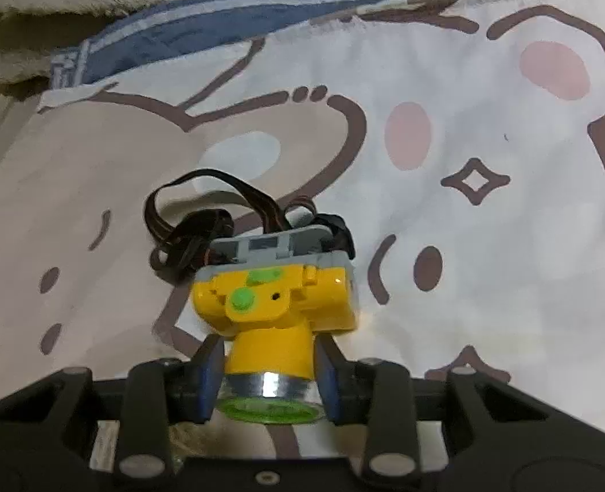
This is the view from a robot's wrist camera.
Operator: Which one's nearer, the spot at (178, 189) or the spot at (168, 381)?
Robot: spot at (168, 381)
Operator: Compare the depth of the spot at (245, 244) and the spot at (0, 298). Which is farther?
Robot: spot at (0, 298)
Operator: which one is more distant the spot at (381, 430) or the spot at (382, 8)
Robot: spot at (382, 8)
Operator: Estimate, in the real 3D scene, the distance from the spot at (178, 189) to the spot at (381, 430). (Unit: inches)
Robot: 9.6
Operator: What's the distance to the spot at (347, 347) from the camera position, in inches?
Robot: 7.8
